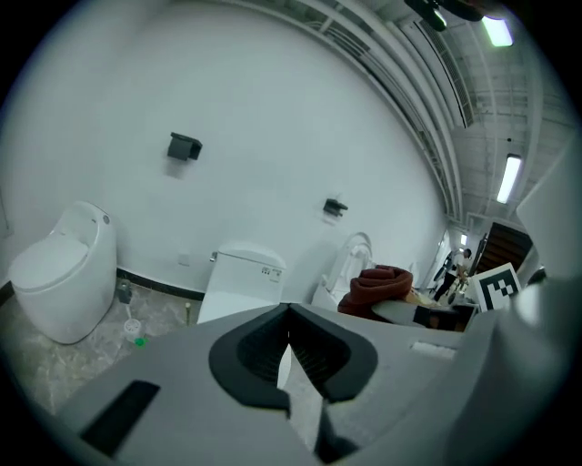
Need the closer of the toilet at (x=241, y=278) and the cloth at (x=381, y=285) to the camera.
the cloth
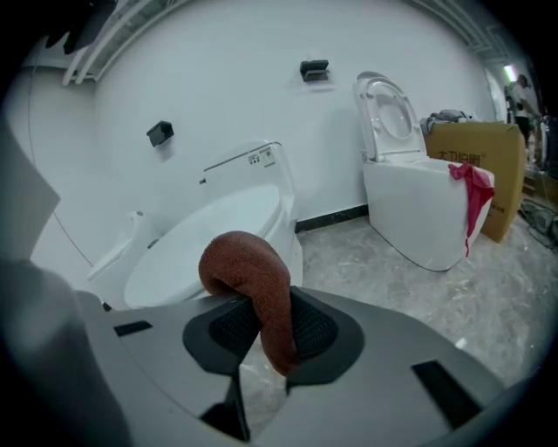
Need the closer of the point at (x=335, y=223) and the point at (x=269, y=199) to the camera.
the point at (x=269, y=199)
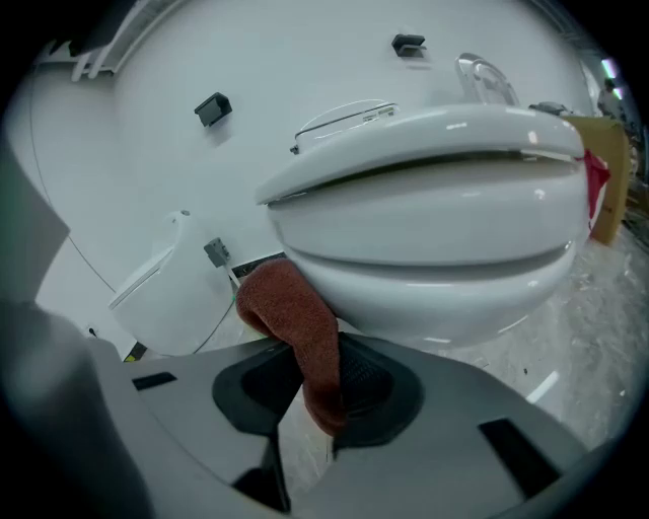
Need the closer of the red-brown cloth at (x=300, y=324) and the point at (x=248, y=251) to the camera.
the red-brown cloth at (x=300, y=324)
